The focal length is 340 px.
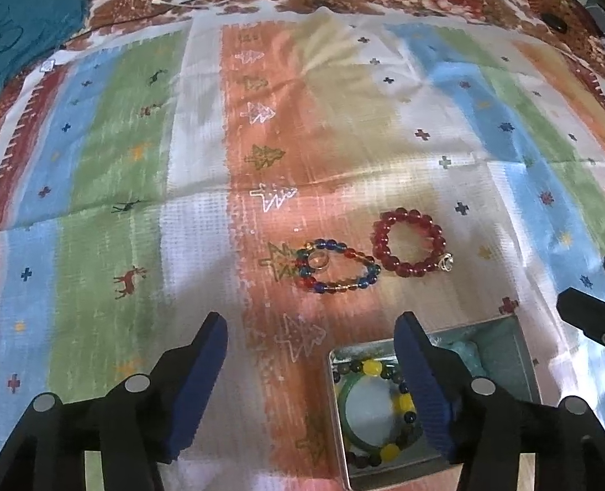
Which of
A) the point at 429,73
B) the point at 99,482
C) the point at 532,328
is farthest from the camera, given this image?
the point at 429,73

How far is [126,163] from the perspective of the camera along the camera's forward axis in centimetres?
33.2

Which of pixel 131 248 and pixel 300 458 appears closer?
pixel 300 458

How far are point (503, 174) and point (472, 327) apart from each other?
229 millimetres

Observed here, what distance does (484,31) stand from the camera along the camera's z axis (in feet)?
1.915

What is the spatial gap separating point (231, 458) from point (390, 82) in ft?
1.551

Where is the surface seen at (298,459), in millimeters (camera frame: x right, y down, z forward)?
(-3, 151, 205)

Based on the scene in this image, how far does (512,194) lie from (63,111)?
2.024 feet

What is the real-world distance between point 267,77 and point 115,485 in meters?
0.463

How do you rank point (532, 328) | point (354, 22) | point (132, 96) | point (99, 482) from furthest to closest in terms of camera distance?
point (354, 22) > point (132, 96) > point (532, 328) > point (99, 482)

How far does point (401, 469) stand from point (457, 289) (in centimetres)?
16.5

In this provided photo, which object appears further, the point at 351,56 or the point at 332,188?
the point at 351,56

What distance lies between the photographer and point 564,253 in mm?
304

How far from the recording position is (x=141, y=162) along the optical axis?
0.332 meters

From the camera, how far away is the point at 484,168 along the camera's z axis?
0.340m

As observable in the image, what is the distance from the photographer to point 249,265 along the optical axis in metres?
0.284

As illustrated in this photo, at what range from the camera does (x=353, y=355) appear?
21.7 centimetres

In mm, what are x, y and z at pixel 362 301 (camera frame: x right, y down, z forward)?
(50, 47, 277)

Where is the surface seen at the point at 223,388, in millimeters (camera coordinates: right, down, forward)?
(-57, 103, 225)

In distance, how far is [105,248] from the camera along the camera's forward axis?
0.910ft

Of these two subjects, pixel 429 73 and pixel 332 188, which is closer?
pixel 332 188

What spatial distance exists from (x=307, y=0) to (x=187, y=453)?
75.6 centimetres

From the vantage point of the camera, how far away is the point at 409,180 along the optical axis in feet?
1.102
